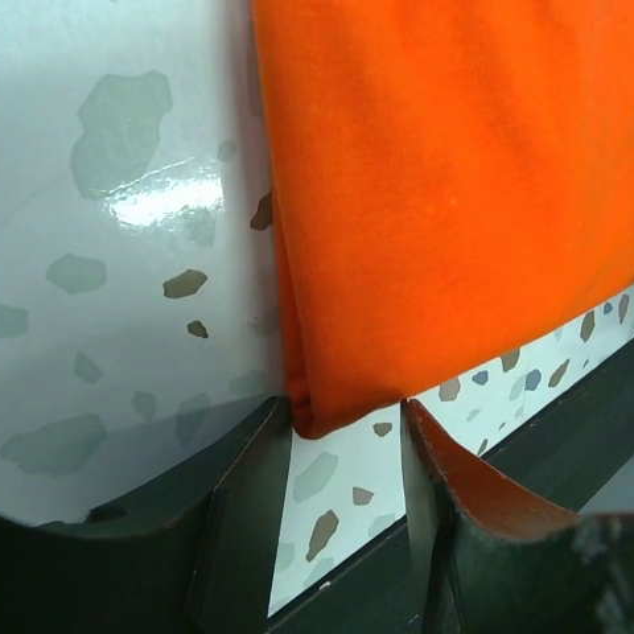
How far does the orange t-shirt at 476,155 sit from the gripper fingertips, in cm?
8.0 cm.
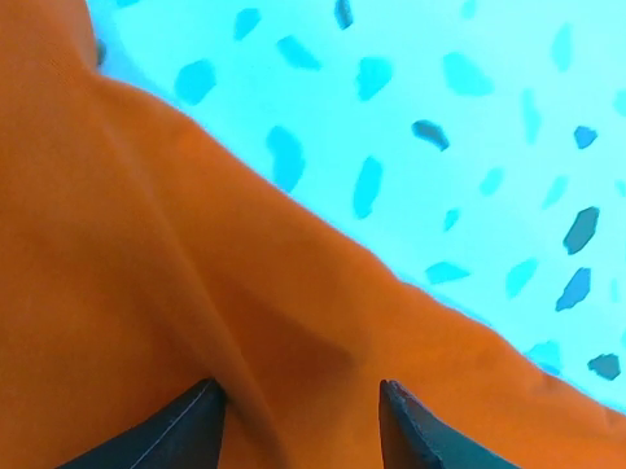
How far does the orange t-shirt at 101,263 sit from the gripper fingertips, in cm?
6.5 cm.
